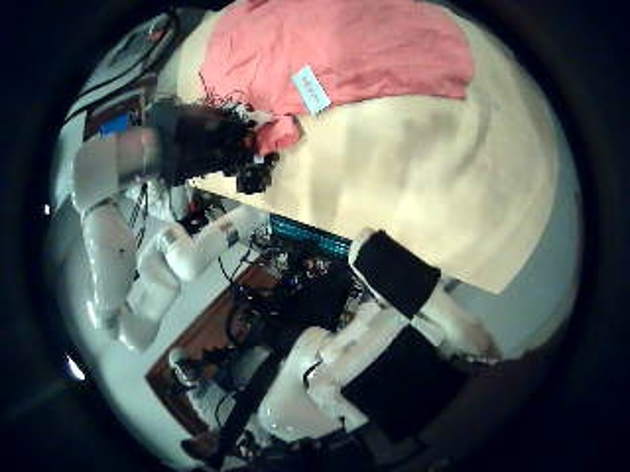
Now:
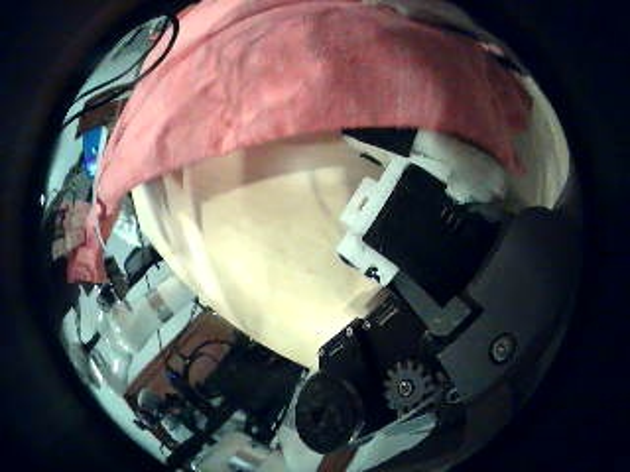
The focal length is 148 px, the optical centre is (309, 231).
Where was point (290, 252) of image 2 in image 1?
[382, 123]
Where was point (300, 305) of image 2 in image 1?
[384, 154]
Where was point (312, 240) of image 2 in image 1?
[391, 116]
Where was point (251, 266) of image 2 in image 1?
[359, 137]
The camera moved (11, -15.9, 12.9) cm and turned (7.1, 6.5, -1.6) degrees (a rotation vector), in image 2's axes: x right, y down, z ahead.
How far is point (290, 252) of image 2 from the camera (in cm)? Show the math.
Match in image 1: (382, 123)
Lens distortion: too large to triangulate
Depth ≈ 9.2 cm
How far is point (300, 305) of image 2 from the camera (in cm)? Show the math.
Match in image 1: (384, 154)
Lens distortion: too large to triangulate
Depth ≈ 11.4 cm
